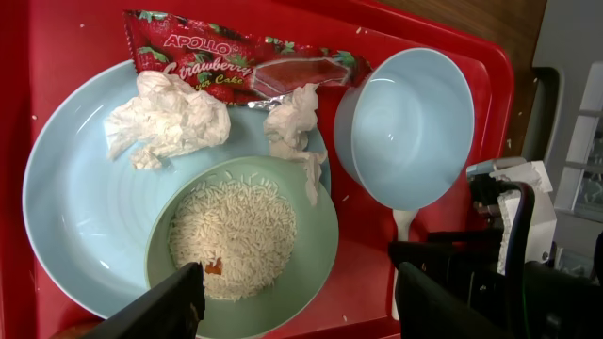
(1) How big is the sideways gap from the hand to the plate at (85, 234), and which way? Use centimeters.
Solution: 13.4 to the left
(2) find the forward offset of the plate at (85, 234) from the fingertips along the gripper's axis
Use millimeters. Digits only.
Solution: 80
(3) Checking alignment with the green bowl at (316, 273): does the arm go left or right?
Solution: right
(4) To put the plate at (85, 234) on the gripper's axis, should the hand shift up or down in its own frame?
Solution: down
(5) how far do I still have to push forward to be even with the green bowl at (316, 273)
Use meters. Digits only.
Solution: 0.092
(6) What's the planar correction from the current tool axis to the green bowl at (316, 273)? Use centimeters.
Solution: 1.1 to the right / 9.0 down
